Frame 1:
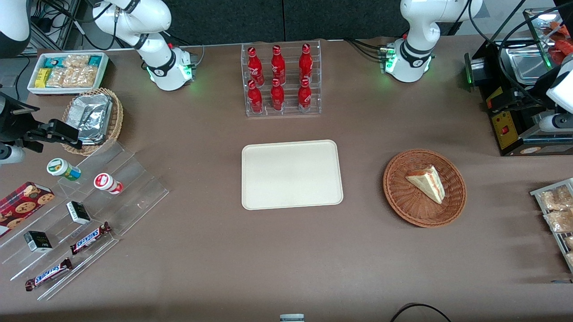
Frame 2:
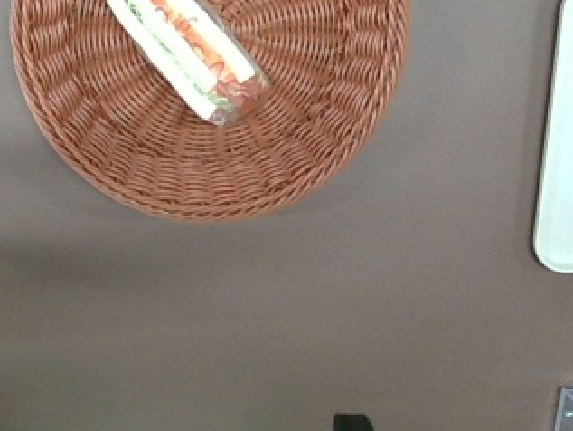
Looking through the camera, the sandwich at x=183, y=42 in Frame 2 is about forty-seven centimetres away.
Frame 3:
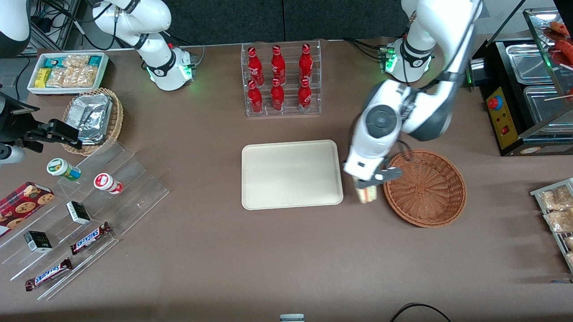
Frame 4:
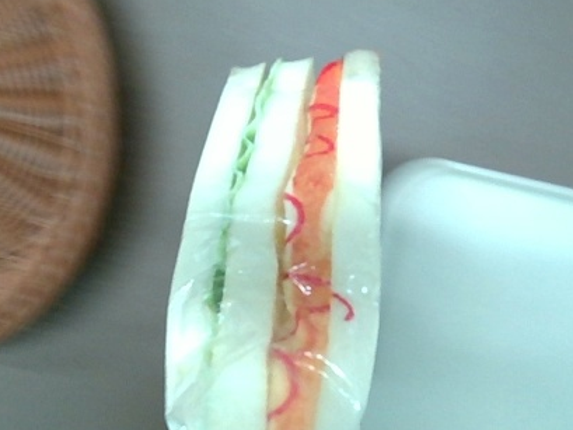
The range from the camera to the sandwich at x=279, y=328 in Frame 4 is twelve centimetres.
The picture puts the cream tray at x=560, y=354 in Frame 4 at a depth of thirty-one centimetres.
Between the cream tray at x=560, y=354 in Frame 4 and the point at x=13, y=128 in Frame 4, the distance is thirty-five centimetres.
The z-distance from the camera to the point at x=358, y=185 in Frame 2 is sixty-three centimetres.
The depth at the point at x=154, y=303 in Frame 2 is sixty-four centimetres.
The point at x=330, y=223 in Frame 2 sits sixty-four centimetres from the camera.
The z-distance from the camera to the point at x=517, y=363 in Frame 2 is seventy-two centimetres.
